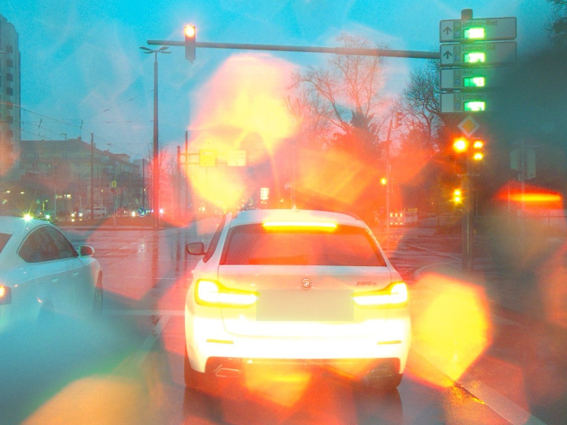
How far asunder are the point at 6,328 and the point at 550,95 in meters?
14.3

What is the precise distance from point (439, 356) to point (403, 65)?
12.8 metres

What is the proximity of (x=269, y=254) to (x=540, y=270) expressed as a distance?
41.9 ft

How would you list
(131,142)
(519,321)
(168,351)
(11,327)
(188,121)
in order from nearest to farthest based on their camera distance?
(168,351), (11,327), (519,321), (131,142), (188,121)

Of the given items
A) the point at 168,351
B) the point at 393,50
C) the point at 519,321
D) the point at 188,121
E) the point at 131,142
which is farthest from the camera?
the point at 188,121

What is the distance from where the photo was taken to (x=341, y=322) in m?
4.89

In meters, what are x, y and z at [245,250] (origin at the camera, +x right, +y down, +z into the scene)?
(-0.28, 0.26, 4.90)

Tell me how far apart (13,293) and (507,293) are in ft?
28.6

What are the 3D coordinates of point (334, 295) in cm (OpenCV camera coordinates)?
(37, 58, 493)

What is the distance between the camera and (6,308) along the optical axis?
513cm

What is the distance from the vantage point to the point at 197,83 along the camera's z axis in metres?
68.0

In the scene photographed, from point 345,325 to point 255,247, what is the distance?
0.84m

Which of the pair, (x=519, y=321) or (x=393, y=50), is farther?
(x=393, y=50)

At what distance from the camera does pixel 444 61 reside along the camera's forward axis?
1656 cm

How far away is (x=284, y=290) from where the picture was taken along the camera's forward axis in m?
4.89

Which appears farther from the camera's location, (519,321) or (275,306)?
(519,321)

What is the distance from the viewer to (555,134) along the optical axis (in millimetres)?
16181

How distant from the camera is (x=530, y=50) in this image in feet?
52.8

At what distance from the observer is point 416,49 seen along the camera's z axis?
16546 millimetres

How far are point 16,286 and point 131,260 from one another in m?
39.8

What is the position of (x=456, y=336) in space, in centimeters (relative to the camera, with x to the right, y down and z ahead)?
(124, 85, 490)

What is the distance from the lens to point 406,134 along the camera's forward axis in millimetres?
16833

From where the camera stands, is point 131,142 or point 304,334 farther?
point 131,142
